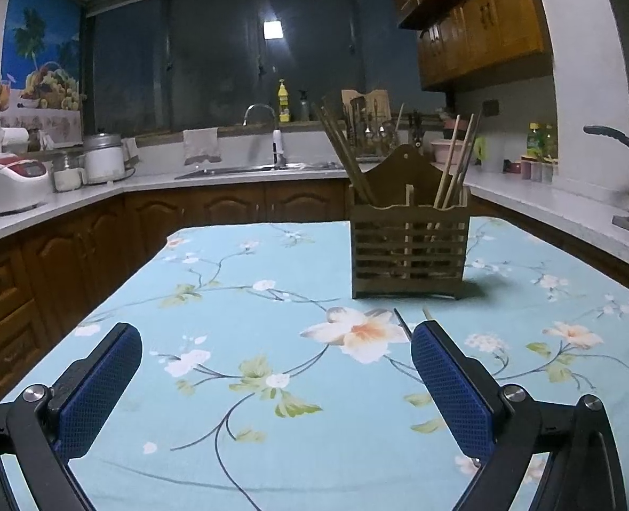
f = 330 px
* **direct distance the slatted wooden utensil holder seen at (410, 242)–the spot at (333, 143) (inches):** 5.7
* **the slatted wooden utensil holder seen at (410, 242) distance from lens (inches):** 14.8
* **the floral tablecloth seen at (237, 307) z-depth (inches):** 15.2
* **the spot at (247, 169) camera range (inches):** 69.2
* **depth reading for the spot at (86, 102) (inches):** 70.5
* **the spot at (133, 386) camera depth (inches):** 9.3
